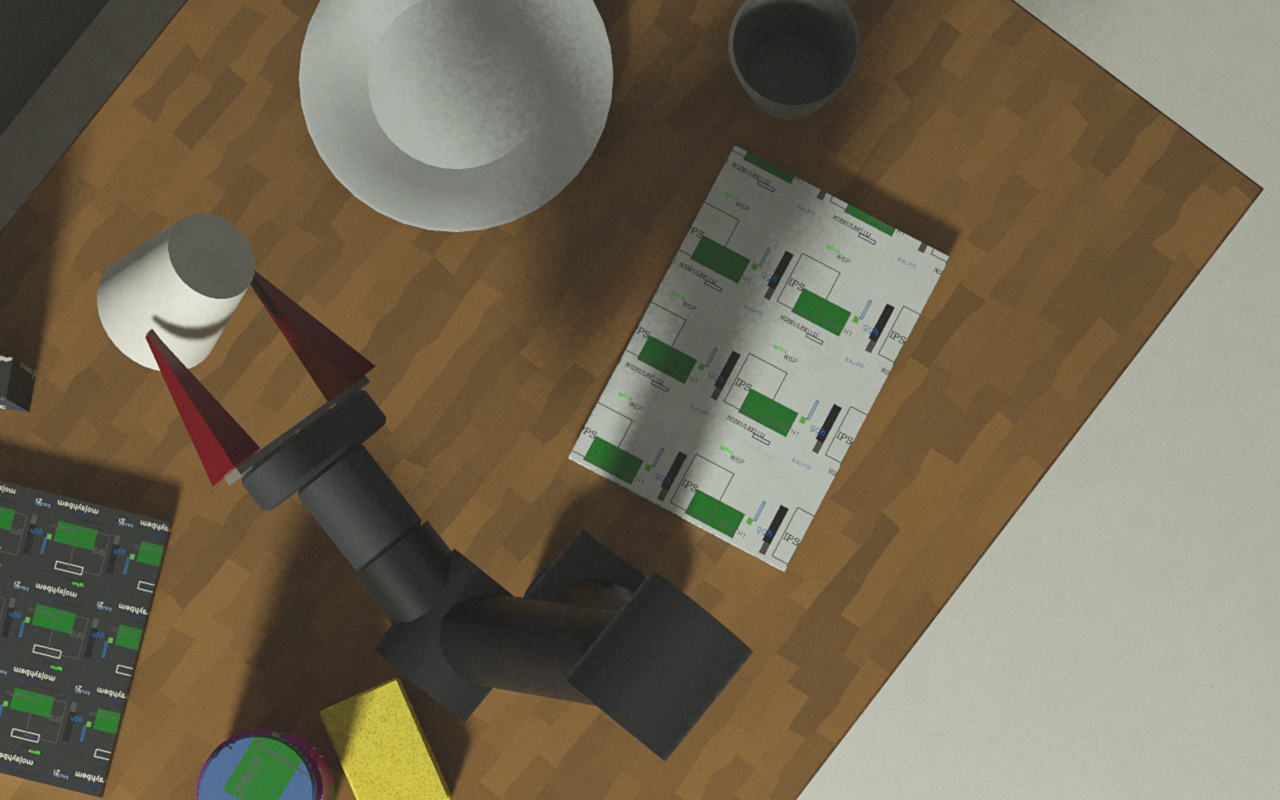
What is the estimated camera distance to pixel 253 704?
2446mm

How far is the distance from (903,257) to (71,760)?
0.659 m

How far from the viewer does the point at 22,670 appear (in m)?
2.433

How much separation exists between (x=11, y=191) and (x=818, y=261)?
1.123m

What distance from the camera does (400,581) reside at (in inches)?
89.02

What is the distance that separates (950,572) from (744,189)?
29.7cm

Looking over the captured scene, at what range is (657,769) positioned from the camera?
2.440 metres

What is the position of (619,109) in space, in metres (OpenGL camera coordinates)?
(-0.014, 0.201, -2.488)

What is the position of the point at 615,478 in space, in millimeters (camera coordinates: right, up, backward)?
(-17, -53, -2450)

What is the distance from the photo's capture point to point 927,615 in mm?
2449

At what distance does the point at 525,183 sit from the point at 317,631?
0.337m

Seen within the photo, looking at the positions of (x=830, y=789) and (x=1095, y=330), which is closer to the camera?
(x=1095, y=330)

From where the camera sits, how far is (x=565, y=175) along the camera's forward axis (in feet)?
8.084

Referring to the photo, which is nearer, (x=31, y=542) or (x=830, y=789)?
(x=31, y=542)

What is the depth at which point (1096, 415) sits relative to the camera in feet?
10.842

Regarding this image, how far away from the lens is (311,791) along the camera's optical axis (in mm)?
2332

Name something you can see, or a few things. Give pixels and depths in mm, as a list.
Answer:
- plate [455, 103]: 2485 mm
- sponge [384, 746]: 2416 mm

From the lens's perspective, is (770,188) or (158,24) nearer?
(770,188)
